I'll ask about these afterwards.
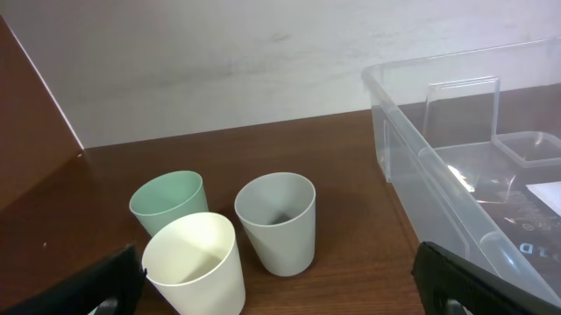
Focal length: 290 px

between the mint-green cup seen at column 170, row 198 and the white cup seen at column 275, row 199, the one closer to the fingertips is the white cup.
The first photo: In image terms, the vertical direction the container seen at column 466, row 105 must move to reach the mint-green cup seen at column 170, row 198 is down.
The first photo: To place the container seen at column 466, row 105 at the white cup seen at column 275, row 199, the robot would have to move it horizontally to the left in the image.
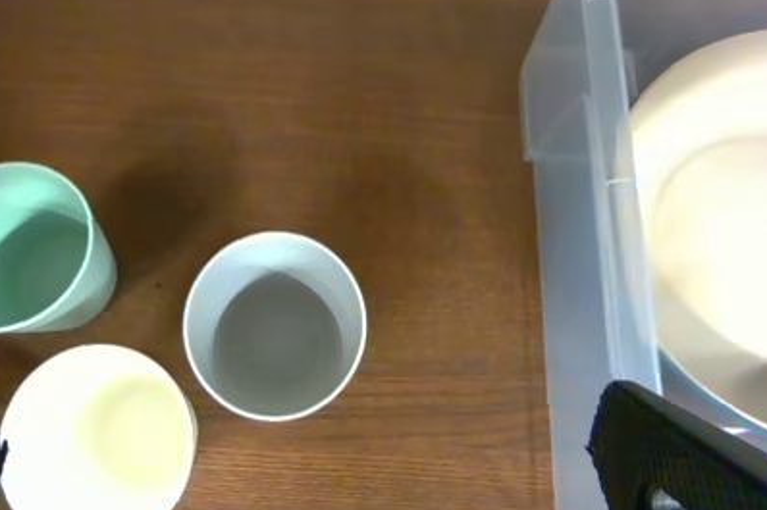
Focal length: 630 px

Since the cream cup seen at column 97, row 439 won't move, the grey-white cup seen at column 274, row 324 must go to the left in the image to meet it.
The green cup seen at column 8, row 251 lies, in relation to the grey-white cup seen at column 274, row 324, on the left side of it in the image.
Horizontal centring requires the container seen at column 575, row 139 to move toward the left.
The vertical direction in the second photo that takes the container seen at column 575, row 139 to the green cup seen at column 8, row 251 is down.
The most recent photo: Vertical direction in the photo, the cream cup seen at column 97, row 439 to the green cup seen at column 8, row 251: up.
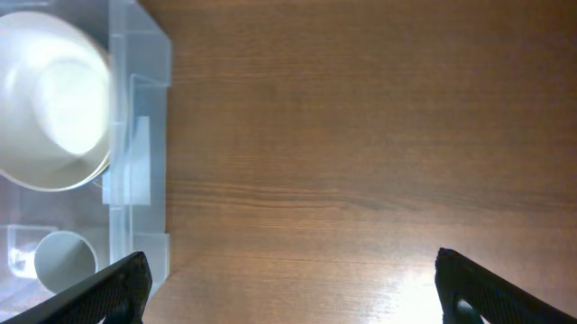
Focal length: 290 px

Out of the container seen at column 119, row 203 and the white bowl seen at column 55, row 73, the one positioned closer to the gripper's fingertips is the container.
